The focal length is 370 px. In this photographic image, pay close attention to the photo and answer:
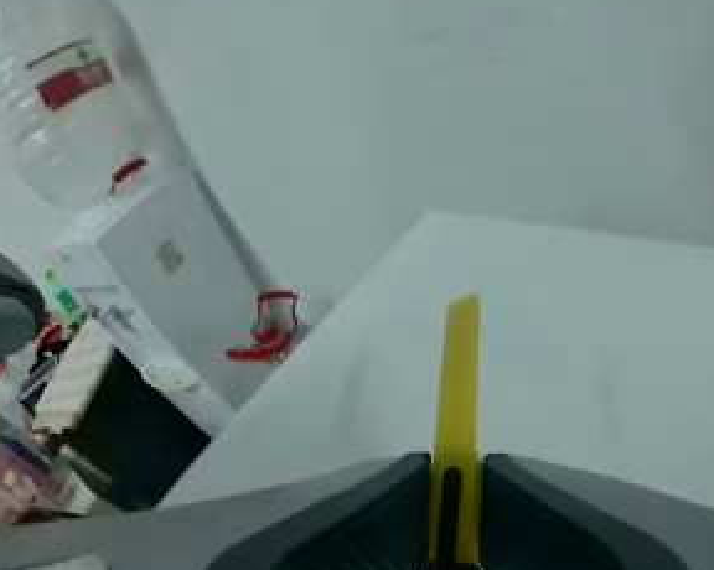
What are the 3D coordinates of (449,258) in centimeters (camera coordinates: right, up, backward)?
(9.4, 2.7, -37.4)

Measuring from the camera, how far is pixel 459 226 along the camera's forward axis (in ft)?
1.354

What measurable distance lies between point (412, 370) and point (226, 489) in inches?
6.38

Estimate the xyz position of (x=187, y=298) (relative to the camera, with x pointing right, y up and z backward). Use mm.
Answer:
(-372, -30, -829)

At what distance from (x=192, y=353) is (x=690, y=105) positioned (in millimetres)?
1040

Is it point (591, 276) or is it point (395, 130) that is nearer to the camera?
point (591, 276)

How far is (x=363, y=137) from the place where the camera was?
635mm

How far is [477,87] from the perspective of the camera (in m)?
0.500

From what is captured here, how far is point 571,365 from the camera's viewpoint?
0.759 ft

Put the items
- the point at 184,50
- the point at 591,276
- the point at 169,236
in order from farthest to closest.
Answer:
the point at 169,236
the point at 184,50
the point at 591,276

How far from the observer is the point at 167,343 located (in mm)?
795

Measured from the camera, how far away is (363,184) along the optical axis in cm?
69.9

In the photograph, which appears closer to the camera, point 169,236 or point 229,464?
point 229,464

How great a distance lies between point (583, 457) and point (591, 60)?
0.509 metres

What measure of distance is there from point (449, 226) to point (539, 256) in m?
0.121

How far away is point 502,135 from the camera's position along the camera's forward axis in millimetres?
531

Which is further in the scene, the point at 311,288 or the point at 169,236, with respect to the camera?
the point at 311,288

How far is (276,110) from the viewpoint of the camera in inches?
26.13

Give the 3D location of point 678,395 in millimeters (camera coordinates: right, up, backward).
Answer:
(202, -75, -179)

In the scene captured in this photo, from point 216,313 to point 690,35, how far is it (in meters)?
1.038

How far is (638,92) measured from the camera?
1.294 ft

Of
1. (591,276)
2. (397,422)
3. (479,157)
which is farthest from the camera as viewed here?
(479,157)

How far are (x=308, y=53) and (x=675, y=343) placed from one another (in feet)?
2.102
